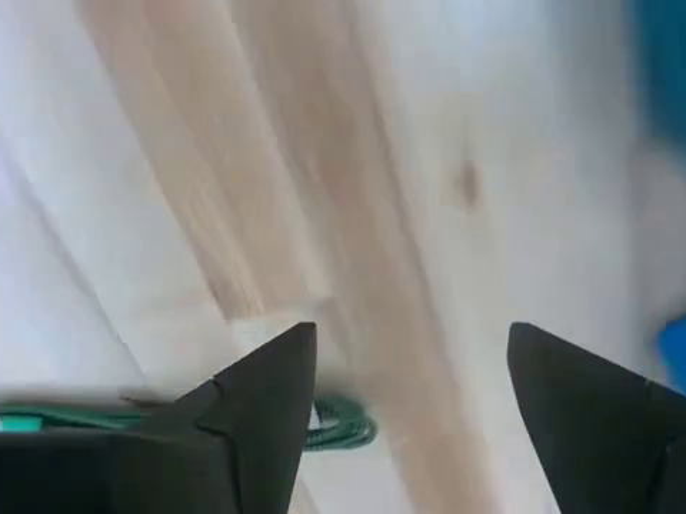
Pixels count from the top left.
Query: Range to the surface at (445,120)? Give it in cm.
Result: Approximately 15.6 cm
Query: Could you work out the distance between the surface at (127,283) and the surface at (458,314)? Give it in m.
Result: Approximately 0.131 m
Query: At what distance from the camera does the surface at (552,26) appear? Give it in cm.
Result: Approximately 14.3 cm
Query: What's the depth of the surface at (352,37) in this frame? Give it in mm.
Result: Approximately 149 mm
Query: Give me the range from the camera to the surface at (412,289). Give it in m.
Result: Approximately 0.181 m
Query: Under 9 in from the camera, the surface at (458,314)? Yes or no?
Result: Yes
